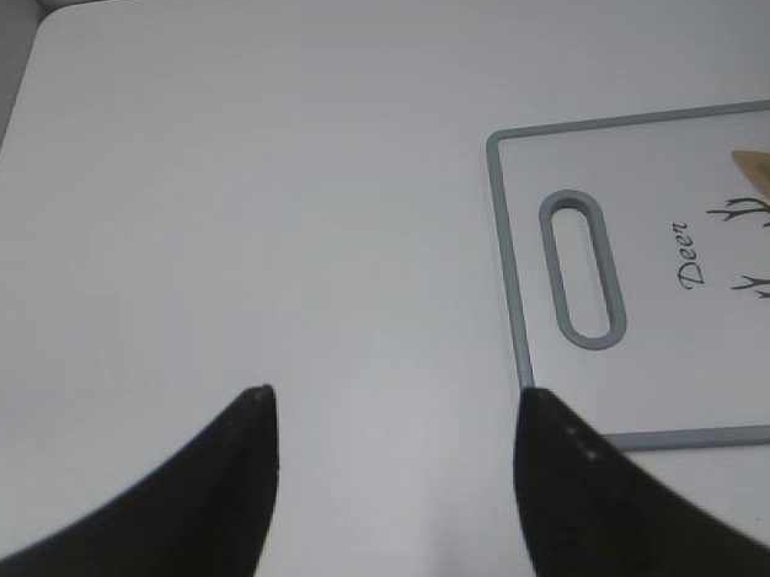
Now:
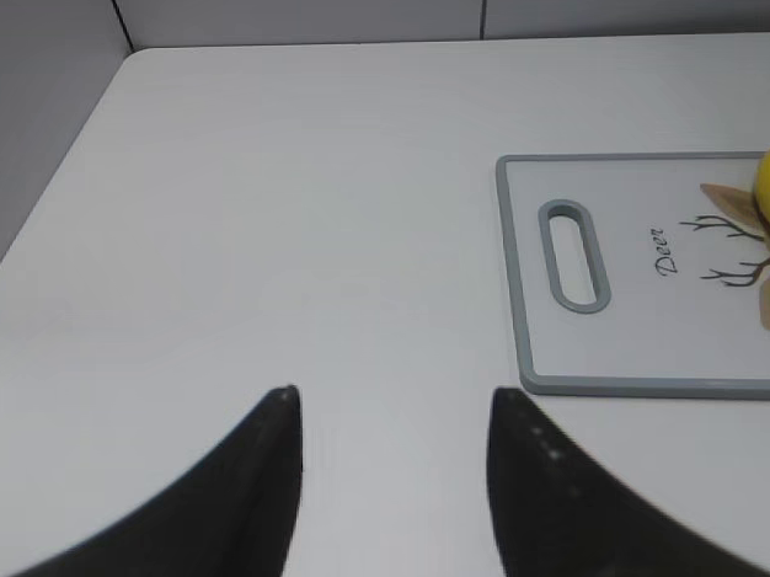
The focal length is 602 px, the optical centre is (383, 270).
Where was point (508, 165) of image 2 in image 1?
[501, 145]
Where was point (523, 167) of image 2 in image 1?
[519, 147]
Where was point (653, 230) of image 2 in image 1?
[675, 225]
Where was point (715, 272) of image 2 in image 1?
[748, 279]
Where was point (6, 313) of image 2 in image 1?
out of view
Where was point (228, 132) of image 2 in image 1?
[171, 123]
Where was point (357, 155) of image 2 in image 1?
[323, 144]
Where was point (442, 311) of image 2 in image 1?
[435, 356]
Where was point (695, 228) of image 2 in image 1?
[726, 217]
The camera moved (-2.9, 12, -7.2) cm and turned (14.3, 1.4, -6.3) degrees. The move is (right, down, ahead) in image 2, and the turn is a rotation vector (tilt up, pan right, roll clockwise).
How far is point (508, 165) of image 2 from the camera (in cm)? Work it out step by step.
In image 1: (501, 145)
Lens distortion: small
Corrected for the turn = (501, 145) rotated by (-14.3, -1.4, 6.3) degrees = (488, 309)
Shift in y = 309 - 165 = 144 px
Pixels from centre = 309 - 270 = 39 px
Depth = (focal length × move down - pixels from centre × move ahead) / shift = (602 × 12 - 39 × (-7.2)) / 144 = (7224 - (-280.8)) / 144 = 7504.8 / 144 = 52.1 cm
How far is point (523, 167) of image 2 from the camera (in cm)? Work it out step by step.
In image 1: (519, 147)
Lens distortion: small
Corrected for the turn = (519, 147) rotated by (-14.3, -1.4, 6.3) degrees = (506, 313)
Shift in y = 313 - 167 = 146 px
Pixels from centre = 313 - 270 = 43 px
Depth = (focal length × move down - pixels from centre × move ahead) / shift = (602 × 12 - 43 × (-7.2)) / 146 = (7224 - (-309.6)) / 146 = 7533.6 / 146 = 51.6 cm
